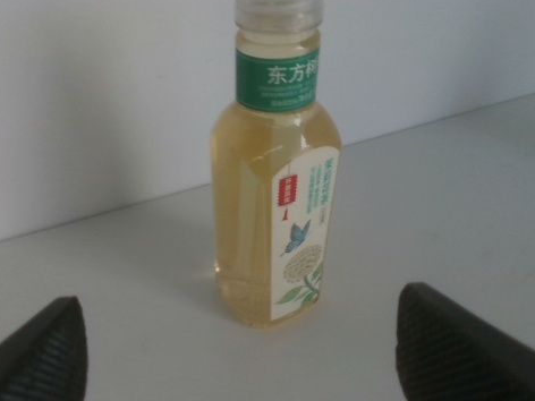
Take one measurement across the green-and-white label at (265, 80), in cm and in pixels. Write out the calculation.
Physical span ≈ 3.9 cm
Opposite edges: (237, 80), (316, 80)
Span in the image = 316 − 237 = 79 px
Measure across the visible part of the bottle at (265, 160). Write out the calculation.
Physical span ≈ 6.8 cm
Opposite edges: (211, 160), (337, 160)
Span in the image = 337 − 211 = 126 px
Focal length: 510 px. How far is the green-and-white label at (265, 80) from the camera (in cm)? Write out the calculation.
Distance = focal length × physical span ÷ span in the image = 510 × 3.9 ÷ 79 = 25.2 cm
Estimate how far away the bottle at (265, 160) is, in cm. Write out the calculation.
Distance = focal length × physical span ÷ span in the image = 510 × 6.8 ÷ 126 = 27.5 cm
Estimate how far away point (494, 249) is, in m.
0.397
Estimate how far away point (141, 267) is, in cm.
39.7
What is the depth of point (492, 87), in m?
0.562
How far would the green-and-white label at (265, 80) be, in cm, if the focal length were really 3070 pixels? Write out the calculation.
Distance = focal length × physical span ÷ span in the image = 3070 × 3.9 ÷ 79 = 151.6 cm
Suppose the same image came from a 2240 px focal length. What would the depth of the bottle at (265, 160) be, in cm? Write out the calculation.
Distance = focal length × physical span ÷ span in the image = 2240 × 6.8 ÷ 126 = 120.9 cm
